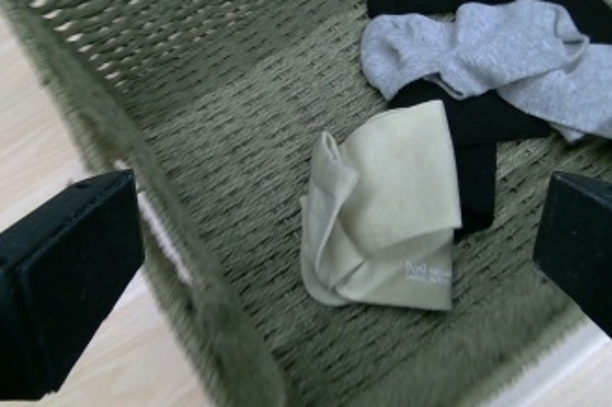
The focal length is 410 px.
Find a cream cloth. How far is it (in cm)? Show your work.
Position in the image: (380, 201)
Opposite edges: (381, 114), (381, 303)
Size in the image = 303 - 114 = 189 px
Actual size ≈ 11.1 cm
Distance from the camera = focal length · actual size / size in the image = 410 · 11.1 / 189 = 24.1 cm
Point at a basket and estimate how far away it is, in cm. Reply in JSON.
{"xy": [194, 54], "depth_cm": 29.7}
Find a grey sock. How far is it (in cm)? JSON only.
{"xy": [512, 49], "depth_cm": 25.6}
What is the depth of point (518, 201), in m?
0.255
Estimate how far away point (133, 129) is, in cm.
25.1
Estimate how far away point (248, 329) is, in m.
0.218
